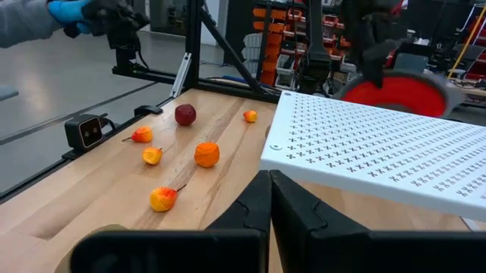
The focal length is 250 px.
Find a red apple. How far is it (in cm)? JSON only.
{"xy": [184, 114], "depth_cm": 52.7}
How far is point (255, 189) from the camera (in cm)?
8.4
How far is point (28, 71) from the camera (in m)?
3.261
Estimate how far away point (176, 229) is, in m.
0.287
